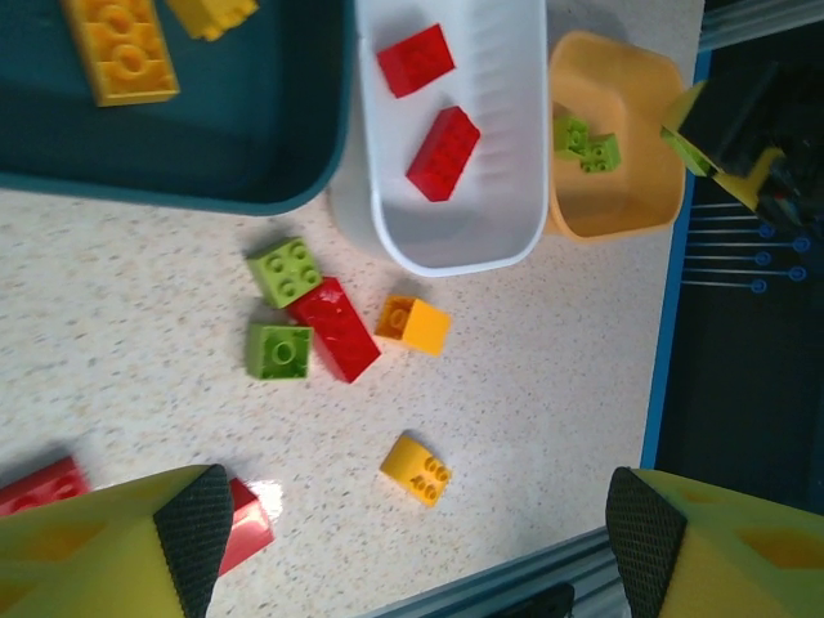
distance from camera to the reds at (x=443, y=153) (centimeters) ... 36.0
TCP to the white dish at (x=496, y=77) along tool axis (centimeters) ... 35.4
the teal dish at (x=193, y=168) along-axis offset from fingertips (centimeters) ... 20.2
TCP lateral offset to the reds at (x=443, y=153) (centimeters; use signs: + is right) ... 1.6
sideways alignment to the teal dish at (x=193, y=168) (centimeters; use signs: + is right) ... -12.2
shift to point the jaws at the white dish at (x=496, y=77) (centimeters; positive means right and up) ... (5.7, 5.6)
